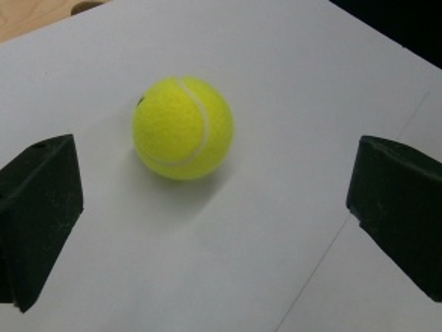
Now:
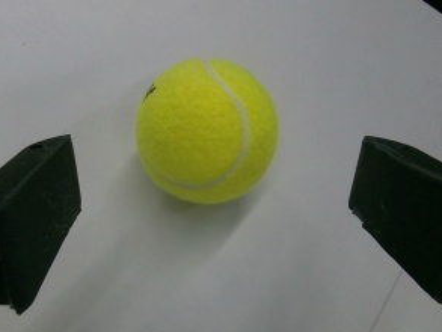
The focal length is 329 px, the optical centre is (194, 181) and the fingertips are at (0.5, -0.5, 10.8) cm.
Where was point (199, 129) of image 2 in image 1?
[173, 122]
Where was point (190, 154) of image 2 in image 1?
[168, 140]
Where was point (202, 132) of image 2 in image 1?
[176, 124]
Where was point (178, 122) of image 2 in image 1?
[159, 119]
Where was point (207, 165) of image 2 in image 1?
[180, 147]
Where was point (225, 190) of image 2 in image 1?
[195, 166]
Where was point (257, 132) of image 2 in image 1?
[214, 123]
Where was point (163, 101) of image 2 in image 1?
[149, 106]
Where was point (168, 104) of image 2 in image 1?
[152, 108]
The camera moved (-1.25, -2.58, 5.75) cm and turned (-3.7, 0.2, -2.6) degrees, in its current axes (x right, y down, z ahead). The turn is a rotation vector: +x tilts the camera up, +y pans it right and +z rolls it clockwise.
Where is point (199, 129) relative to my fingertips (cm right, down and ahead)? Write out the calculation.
Match in image 1: (173, 122)
Lens distortion: small
With the camera's turn undone = (173, 122) rotated by (3.7, -0.2, 2.6) degrees = (175, 99)
Parallax in y = 99 − 129 = -30 px
Pixels from centre = 99 − 181 = -82 px
Depth = (focal length × move down − pixels from centre × move ahead) / parallax = (329 × (-2.58) − (-82) × 5.75) / (-30) = (-848.82 − (-471.5)) / (-30) = -377.32 / (-30) = 12.6 cm
Right of the camera = (x − centre x) × depth / focal length = (199 − 194) × 12.6 / 329 = 0.2 cm
Down from the camera = (y − centre y) × depth / focal length = (129 − 181) × 12.6 / 329 = -2.0 cm
Offset = (right, down, depth) − fingertips = (0.2, -2.0, 12.6) − (0.5, -0.5, 10.8) = (-0.3, -1.5, 1.8) cm
Between the fingers? no
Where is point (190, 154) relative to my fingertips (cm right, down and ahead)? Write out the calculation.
Match in image 1: (168, 140)
Lens distortion: small
With the camera's turn undone = (168, 140) rotated by (3.7, -0.2, 2.6) degrees = (169, 117)
Parallax in y = 117 − 154 = -37 px
Pixels from centre = 117 − 181 = -64 px
Depth = (focal length × move down − pixels from centre × move ahead) / parallax = (329 × (-2.58) − (-64) × 5.75) / (-37) = (-848.82 − (-368)) / (-37) = -480.82 / (-37) = 13.0 cm
Right of the camera = (x − centre x) × depth / focal length = (190 − 194) × 13.0 / 329 = -0.2 cm
Down from the camera = (y − centre y) × depth / focal length = (154 − 181) × 13.0 / 329 = -1.1 cm
Offset = (right, down, depth) − fingertips = (-0.2, -1.1, 13.0) − (0.5, -0.5, 10.8) = (-0.7, -0.6, 2.2) cm
Between the fingers? no
